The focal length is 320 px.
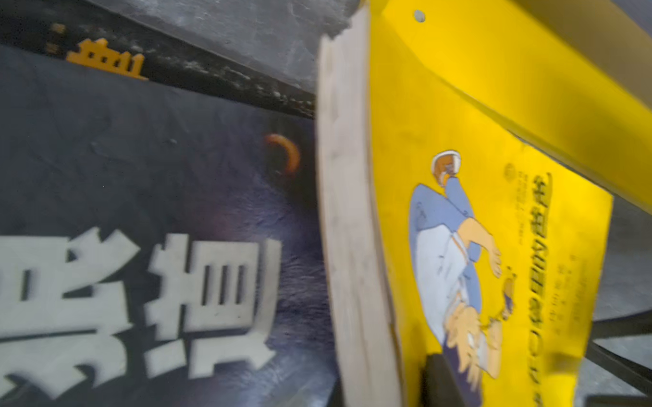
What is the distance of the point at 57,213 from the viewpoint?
0.12m

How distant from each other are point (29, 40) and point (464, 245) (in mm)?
189

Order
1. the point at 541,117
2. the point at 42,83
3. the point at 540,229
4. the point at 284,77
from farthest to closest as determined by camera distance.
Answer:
1. the point at 541,117
2. the point at 284,77
3. the point at 540,229
4. the point at 42,83

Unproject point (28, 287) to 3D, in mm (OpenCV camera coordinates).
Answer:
(-88, 24, 117)

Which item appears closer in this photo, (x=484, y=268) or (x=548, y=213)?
(x=484, y=268)

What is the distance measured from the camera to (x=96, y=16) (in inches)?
6.15

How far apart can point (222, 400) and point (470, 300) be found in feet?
0.33

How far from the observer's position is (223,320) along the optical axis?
0.13 m

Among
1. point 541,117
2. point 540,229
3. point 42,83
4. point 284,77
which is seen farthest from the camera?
point 541,117

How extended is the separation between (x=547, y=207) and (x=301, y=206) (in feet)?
0.45

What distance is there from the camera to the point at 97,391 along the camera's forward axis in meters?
0.12

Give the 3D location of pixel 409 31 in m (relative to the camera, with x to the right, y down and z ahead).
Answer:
(0.062, -0.119, 0.229)

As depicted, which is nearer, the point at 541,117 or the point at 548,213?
the point at 548,213

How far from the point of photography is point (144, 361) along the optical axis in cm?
12.7

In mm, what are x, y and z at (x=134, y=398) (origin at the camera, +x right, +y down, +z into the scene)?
(-63, 62, 126)

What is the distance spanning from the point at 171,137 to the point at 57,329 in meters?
0.07

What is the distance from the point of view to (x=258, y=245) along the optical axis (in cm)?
13.8

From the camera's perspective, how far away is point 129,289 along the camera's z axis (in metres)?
0.13

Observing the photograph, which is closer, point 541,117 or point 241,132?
point 241,132

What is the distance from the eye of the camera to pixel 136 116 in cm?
12.2

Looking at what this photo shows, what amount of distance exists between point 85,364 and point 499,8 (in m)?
0.34

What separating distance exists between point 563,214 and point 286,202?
0.16m

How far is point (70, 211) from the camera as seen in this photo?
120mm
